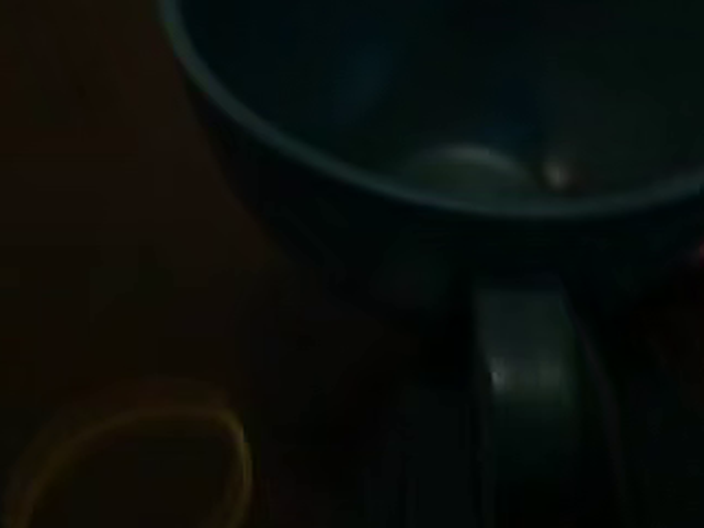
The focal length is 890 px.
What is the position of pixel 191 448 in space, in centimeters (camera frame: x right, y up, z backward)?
(-2.8, -3.3, -16.3)

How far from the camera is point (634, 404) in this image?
8.4cm

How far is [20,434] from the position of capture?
0.540 feet

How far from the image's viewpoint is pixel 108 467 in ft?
0.52

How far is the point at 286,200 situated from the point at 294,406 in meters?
0.07

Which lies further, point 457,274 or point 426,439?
point 457,274

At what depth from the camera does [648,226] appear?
95mm

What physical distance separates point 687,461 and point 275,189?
5.6 centimetres

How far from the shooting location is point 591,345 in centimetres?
9.4

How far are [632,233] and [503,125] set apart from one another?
0.09 m

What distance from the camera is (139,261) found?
19.5cm

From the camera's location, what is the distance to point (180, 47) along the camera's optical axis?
0.11 metres

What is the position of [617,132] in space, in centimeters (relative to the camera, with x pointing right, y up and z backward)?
(5.0, 2.4, -16.3)

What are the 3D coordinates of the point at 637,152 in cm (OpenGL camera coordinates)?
(5.2, 2.0, -15.8)

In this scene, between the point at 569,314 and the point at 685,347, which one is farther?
the point at 685,347

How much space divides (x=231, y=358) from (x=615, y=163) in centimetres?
8.2

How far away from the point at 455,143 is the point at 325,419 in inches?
2.39

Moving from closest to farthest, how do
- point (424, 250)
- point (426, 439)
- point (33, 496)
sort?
point (426, 439) → point (424, 250) → point (33, 496)

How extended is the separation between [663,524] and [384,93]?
0.12m

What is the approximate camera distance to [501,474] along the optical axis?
86 mm

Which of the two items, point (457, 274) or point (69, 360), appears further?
point (69, 360)

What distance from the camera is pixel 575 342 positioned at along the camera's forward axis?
9.3cm

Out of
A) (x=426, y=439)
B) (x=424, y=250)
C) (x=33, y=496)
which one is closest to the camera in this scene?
(x=426, y=439)
